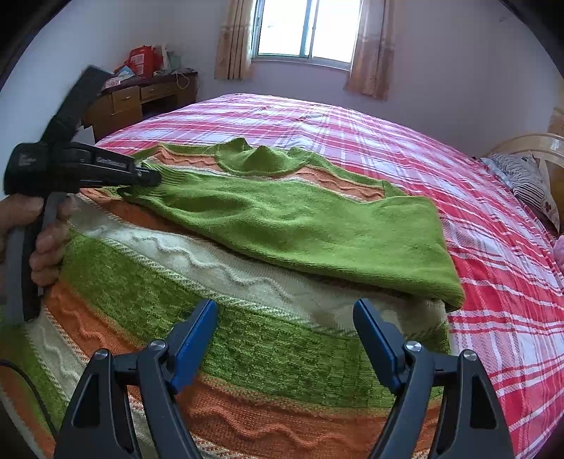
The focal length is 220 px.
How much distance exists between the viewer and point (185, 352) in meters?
0.069

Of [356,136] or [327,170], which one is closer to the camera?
[327,170]

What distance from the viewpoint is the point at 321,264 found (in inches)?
5.68

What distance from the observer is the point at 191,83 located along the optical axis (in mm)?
1651

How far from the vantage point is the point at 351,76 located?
1420 millimetres

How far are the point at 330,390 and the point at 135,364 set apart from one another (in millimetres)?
95

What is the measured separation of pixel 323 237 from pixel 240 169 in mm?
147

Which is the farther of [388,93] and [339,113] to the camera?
[388,93]

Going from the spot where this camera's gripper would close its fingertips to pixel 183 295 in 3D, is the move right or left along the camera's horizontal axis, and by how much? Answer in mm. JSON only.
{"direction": "left", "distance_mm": 63}

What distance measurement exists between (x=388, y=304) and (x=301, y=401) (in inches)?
3.62

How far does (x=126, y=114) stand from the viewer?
110.7 cm

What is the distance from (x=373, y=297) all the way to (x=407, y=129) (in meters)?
1.197

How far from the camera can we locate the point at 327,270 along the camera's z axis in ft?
0.467

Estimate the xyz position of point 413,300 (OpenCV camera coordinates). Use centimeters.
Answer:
(9.8, 4.3, 13.7)

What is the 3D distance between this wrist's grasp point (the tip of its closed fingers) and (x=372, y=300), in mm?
64

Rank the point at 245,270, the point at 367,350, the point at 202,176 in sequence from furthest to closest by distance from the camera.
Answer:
1. the point at 202,176
2. the point at 245,270
3. the point at 367,350

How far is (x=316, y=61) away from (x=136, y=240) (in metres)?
2.198

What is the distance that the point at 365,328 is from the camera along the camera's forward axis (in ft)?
0.306

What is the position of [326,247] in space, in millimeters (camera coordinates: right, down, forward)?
(33, 3, 164)

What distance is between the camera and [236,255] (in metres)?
0.154

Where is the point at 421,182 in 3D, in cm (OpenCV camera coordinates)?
(25.0, -10.9, 32.0)

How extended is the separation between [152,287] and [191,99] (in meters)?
2.452

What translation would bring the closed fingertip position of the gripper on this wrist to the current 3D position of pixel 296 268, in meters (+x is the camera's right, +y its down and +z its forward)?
(0.008, -0.019, 0.018)

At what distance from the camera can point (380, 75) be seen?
129.5cm

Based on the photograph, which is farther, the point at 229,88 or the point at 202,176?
the point at 229,88

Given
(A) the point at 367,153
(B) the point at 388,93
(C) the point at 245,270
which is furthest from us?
(B) the point at 388,93

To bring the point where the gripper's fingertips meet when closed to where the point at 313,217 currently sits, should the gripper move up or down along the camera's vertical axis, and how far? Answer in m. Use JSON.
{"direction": "up", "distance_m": 0.060}
